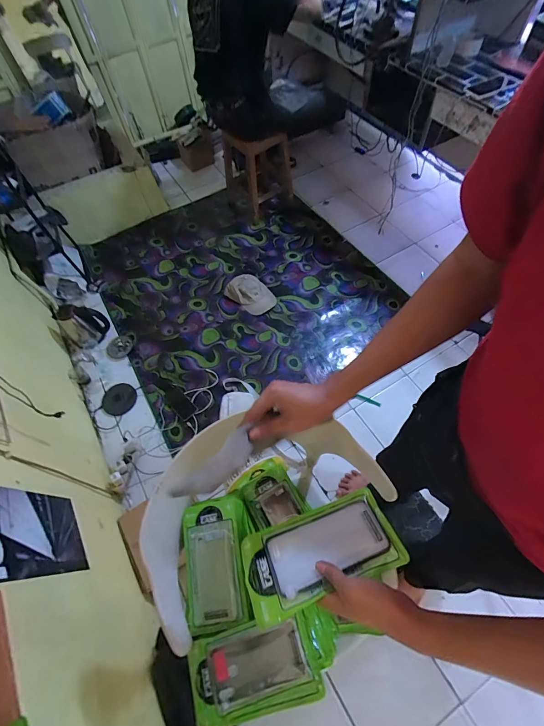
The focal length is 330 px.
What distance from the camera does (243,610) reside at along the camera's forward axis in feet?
1.94

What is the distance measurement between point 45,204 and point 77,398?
90.5 centimetres

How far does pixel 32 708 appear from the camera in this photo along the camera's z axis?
56.4 centimetres

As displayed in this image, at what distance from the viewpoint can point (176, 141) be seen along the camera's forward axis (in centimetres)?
222.2

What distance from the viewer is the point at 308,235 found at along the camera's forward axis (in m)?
1.93

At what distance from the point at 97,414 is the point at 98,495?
409 mm

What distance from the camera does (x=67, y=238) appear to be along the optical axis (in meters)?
1.72

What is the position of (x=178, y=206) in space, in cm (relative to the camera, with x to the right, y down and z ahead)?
(-57.6, -97.6, 206.1)

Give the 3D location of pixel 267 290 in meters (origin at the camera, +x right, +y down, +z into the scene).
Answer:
(-0.022, -0.361, 1.641)

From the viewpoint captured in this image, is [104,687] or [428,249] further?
[428,249]

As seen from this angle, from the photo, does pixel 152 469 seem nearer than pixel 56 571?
No

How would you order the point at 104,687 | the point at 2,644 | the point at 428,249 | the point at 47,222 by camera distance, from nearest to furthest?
1. the point at 2,644
2. the point at 104,687
3. the point at 47,222
4. the point at 428,249

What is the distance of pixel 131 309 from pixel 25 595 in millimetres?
1299

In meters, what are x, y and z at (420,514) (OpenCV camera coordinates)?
(0.531, 0.538, 1.190)

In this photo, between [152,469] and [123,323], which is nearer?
[152,469]

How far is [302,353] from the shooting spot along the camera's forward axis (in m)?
1.55

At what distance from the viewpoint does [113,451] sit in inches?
53.85

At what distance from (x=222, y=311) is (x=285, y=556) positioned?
1.35m

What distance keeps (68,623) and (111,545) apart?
332mm

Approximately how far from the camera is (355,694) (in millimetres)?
998

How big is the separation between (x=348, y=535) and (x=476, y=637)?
0.559ft

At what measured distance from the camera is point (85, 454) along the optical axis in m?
1.23

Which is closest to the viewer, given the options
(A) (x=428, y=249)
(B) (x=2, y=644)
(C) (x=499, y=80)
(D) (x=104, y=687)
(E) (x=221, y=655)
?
(B) (x=2, y=644)
